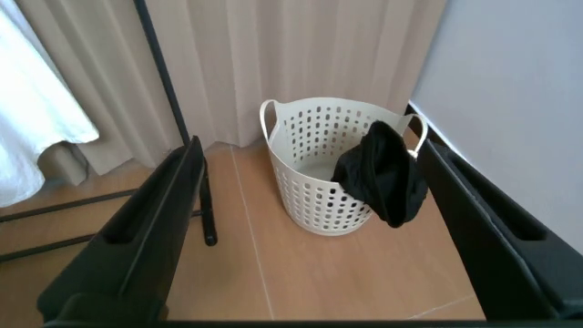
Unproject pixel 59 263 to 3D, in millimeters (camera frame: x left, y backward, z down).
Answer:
(725, -911, 313)

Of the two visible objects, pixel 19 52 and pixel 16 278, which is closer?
pixel 19 52

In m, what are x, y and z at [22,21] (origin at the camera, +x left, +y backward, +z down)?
(0.612, -0.663, -0.325)

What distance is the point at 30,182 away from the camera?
29.66 inches

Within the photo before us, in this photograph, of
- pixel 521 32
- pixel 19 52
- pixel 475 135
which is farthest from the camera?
pixel 475 135

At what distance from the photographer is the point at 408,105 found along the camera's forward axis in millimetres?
1355

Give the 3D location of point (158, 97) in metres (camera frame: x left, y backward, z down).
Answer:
(0.454, -1.004, -0.229)

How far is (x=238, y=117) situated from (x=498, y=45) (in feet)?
2.887

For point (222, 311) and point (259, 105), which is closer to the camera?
point (222, 311)

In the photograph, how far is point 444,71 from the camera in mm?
1116

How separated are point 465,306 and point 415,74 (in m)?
0.875

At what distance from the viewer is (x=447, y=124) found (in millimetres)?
1150

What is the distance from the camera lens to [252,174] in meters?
1.177

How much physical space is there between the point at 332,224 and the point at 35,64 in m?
0.847

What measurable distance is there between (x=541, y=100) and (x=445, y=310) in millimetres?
644

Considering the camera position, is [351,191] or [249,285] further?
[249,285]

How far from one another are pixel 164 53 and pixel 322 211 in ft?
2.156

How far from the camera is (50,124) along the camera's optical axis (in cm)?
76.1

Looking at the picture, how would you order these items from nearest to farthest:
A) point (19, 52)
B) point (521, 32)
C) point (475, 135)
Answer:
point (19, 52) < point (521, 32) < point (475, 135)

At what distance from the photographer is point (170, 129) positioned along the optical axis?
1.119m

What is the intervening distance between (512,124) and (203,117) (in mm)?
1037

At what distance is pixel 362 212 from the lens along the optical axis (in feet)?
2.825

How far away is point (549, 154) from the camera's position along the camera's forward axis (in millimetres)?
808
